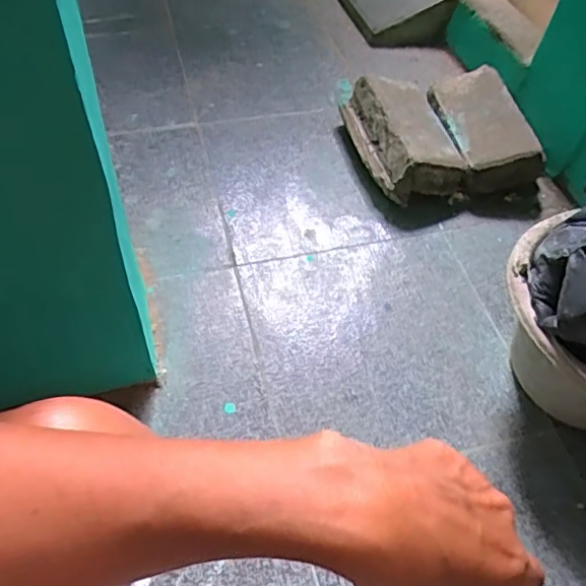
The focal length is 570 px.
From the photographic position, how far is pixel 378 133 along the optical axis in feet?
2.73

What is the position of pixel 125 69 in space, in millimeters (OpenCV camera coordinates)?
(-302, -403, 999)

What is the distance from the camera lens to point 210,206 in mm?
816

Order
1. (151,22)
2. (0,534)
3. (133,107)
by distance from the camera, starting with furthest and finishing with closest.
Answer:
(151,22)
(133,107)
(0,534)

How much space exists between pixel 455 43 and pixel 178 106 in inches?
21.77

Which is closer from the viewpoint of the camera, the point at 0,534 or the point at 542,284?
the point at 0,534

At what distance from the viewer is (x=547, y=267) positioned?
55.2 cm

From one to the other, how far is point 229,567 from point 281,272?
0.35 metres

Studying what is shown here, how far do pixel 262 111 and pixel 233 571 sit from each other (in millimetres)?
698

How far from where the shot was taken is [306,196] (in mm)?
842

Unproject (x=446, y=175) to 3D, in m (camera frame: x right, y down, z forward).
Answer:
(0.221, -0.170, 0.814)

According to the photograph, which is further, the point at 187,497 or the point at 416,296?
the point at 416,296

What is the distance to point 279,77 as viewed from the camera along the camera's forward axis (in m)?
0.99

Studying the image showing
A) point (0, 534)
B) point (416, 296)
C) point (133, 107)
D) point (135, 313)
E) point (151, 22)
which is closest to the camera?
point (0, 534)

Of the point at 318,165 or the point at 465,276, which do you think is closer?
the point at 465,276

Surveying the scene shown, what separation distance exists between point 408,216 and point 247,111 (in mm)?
341

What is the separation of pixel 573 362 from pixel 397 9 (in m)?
0.81

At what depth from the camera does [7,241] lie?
0.44 m

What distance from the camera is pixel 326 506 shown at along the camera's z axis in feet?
0.68

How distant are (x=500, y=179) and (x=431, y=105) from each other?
0.570 ft

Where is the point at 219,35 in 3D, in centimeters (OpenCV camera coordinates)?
(-13.6, -47.9, 102.8)

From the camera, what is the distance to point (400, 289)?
0.75 metres

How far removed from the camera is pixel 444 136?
0.83 meters
